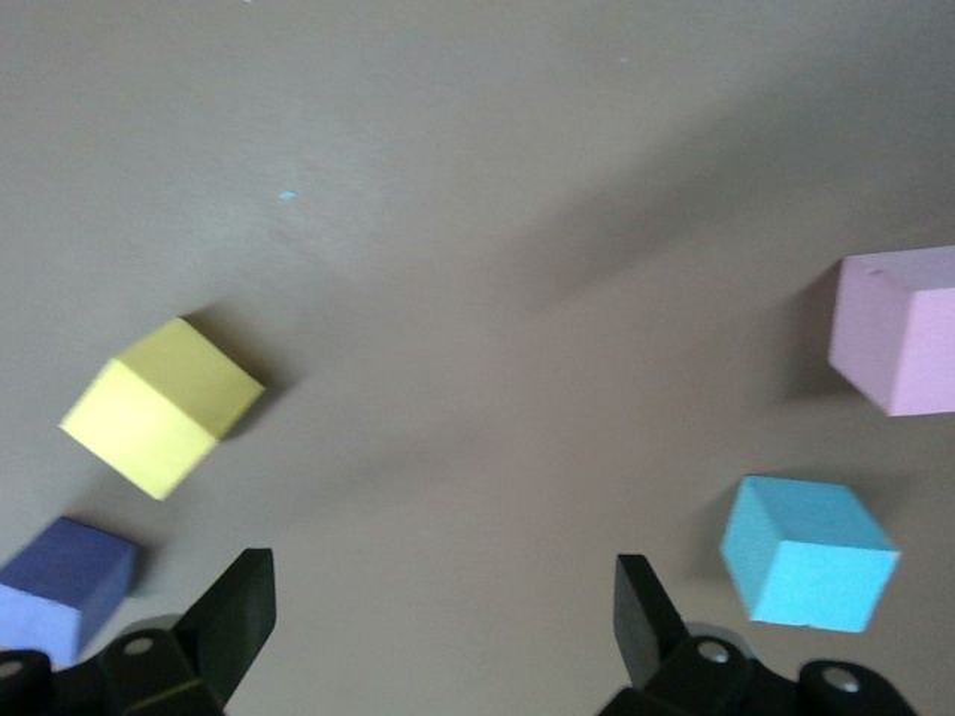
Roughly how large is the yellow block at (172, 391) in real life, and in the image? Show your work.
True size ≈ 8.2 cm
Endpoints: (111, 464), (212, 345)
Apparent size = sqrt((212 - 111)^2 + (464 - 345)^2) = 156 px
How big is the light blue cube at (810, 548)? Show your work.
True size ≈ 8.2 cm
Endpoints: (801, 624), (818, 482)
Apparent size = sqrt((818 - 801)^2 + (624 - 482)^2) = 143 px
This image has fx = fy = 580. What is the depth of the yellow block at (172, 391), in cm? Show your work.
Distance = focal length * true size / apparent size = 580 * 8.2 / 156 = 30.5 cm
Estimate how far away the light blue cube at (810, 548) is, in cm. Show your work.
Distance = focal length * true size / apparent size = 580 * 8.2 / 143 = 33.3 cm
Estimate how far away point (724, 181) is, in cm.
28.3
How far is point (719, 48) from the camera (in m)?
0.259
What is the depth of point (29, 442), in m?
0.382
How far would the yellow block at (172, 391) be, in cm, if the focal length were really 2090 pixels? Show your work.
Distance = focal length * true size / apparent size = 2090 * 8.2 / 156 = 109.9 cm
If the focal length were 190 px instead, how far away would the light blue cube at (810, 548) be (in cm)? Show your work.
Distance = focal length * true size / apparent size = 190 * 8.2 / 143 = 10.9 cm
